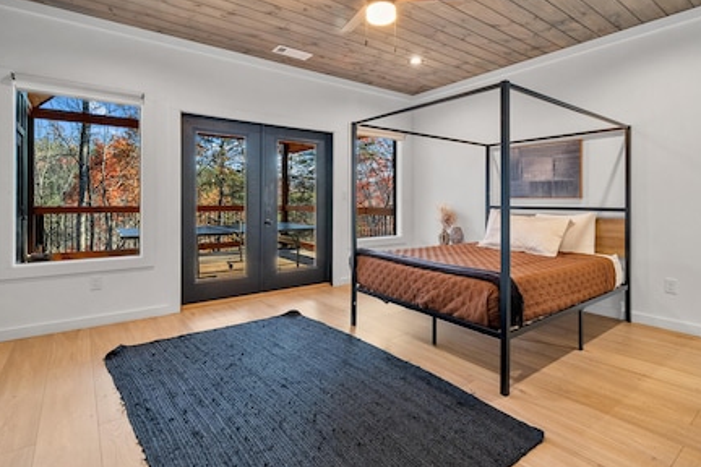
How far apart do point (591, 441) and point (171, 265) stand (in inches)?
137

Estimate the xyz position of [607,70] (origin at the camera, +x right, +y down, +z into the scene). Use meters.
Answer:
(2.37, -1.50, 3.43)

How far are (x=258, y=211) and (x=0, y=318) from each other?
2.22m

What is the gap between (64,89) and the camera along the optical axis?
3256 mm

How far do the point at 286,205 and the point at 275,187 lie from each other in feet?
0.87

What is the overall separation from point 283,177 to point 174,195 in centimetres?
120

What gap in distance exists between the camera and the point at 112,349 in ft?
9.97

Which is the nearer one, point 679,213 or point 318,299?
point 679,213

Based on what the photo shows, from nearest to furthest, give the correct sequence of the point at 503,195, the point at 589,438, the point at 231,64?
the point at 589,438 → the point at 503,195 → the point at 231,64

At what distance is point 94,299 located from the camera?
3.54m

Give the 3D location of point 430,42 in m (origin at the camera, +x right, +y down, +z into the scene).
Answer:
(0.76, -1.80, 3.55)

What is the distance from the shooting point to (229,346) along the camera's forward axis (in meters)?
3.06

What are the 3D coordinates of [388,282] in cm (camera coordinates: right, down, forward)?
(30, 36, 308)

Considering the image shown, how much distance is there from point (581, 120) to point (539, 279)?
2062 mm

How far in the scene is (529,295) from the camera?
241 cm

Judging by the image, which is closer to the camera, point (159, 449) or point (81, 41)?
point (159, 449)

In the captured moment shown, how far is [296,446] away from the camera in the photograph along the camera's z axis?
1878mm

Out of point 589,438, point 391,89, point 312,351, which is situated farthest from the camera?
point 391,89

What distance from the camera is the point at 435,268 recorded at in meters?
2.72

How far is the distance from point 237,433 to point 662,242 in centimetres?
347

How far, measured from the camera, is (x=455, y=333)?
328cm

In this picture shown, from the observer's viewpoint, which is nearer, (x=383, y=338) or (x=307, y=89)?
(x=383, y=338)

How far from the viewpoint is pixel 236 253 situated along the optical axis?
4400 millimetres
